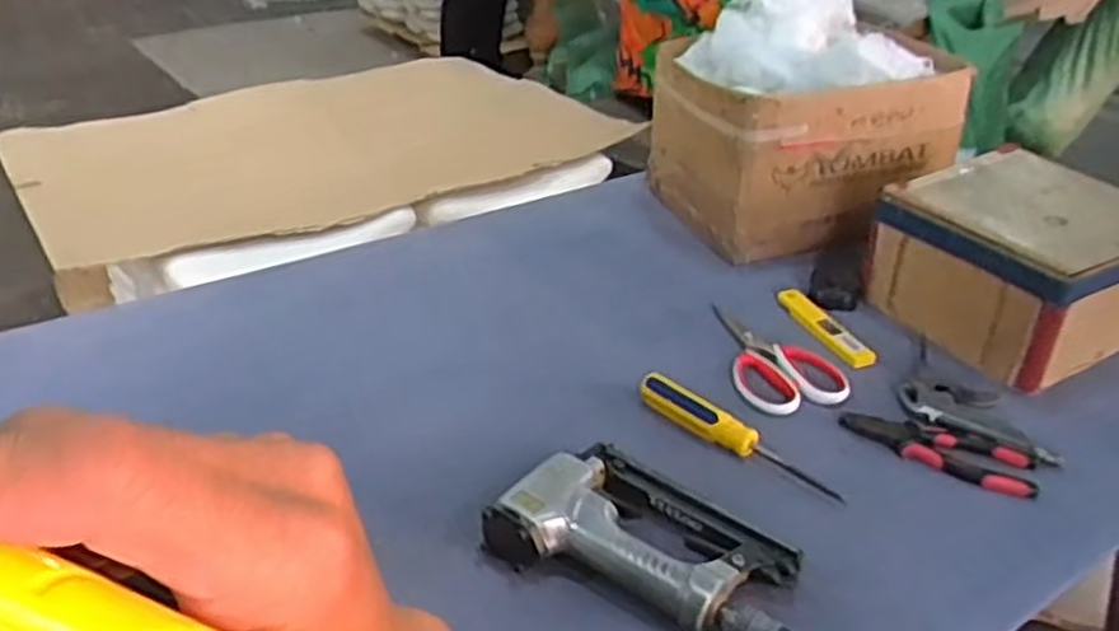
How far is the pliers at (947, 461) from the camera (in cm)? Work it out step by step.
Edge pixels: (843, 413), (1032, 498)
Real size across the view ≈ 17.2 cm
Apparent size = sqrt((1032 - 843)^2 + (498 - 413)^2) = 207 px
Focal length ≈ 920 px
Depth = focal length * real size / apparent size = 920 * 17.2 / 207 = 76.4 cm
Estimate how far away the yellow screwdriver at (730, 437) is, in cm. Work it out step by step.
Edge pixels: (640, 382), (843, 500)
Real size across the view ≈ 19.7 cm
Apparent size = sqrt((843 - 640)^2 + (500 - 382)^2) = 235 px
Depth = focal length * real size / apparent size = 920 * 19.7 / 235 = 77.1 cm
